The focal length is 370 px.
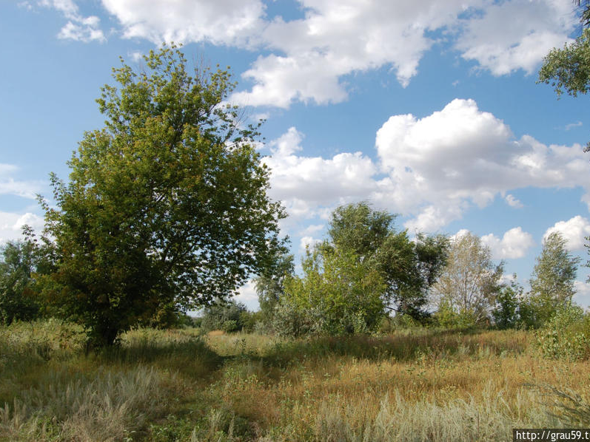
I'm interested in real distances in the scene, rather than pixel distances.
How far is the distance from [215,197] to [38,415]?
799cm

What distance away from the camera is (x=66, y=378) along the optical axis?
8.26 meters

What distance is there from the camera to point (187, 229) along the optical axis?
514 inches

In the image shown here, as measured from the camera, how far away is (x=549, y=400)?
540 centimetres

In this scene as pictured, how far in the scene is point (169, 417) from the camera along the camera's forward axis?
5845 mm

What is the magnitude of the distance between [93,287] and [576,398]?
451 inches

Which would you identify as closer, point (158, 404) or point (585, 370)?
point (158, 404)

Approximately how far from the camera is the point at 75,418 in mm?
5446

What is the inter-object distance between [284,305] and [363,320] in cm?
393

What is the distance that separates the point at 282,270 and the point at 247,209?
450 centimetres

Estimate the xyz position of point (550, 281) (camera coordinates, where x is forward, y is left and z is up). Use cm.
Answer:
(3959, -2793, -659)

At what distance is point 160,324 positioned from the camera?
16.9 metres

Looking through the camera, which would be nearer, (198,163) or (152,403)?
(152,403)

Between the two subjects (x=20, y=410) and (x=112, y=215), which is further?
(x=112, y=215)

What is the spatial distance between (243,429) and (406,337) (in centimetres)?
1081

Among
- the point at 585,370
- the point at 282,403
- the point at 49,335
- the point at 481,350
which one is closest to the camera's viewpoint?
the point at 282,403

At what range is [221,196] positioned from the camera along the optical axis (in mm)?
12828

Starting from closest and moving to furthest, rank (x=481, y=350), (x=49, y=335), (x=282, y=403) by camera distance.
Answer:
(x=282, y=403), (x=481, y=350), (x=49, y=335)

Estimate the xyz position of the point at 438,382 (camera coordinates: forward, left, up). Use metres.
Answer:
(7.58, -2.98, -3.35)

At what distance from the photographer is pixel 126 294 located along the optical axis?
11609mm

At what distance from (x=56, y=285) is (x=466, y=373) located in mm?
11165

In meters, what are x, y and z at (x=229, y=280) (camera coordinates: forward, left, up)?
(14.39, 2.54, -2.31)

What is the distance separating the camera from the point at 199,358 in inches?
444
